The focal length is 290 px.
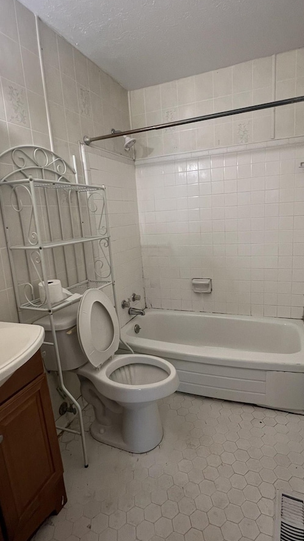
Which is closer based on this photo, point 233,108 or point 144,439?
point 144,439

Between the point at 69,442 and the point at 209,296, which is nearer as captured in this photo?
the point at 69,442

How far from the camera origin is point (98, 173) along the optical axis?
2.12 metres

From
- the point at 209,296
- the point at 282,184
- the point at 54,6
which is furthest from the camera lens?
the point at 209,296

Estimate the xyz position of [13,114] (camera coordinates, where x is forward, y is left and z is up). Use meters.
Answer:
(1.45, 0.70, 0.79)

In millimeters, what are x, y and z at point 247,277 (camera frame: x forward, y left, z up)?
(2433, -818, -60)

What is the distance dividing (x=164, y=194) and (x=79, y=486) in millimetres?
2154

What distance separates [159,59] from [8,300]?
1.90 metres

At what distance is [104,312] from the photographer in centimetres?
174

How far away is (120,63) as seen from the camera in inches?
80.6

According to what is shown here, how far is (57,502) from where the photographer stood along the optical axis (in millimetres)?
1269

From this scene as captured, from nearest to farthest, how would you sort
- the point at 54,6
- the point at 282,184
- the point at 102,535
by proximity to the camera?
the point at 102,535
the point at 54,6
the point at 282,184

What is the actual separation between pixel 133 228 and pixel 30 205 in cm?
116

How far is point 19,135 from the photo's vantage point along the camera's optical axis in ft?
4.88

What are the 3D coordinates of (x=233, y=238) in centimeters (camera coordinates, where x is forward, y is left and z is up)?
(242, -69, 27)

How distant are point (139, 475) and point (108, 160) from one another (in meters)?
2.06

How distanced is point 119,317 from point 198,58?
6.66 feet

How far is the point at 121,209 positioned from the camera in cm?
242

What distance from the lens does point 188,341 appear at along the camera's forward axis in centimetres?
263

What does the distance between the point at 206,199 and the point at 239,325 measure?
1112 millimetres

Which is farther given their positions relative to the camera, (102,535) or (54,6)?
(54,6)

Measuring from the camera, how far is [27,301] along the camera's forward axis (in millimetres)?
1550

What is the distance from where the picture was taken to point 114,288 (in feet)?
6.39
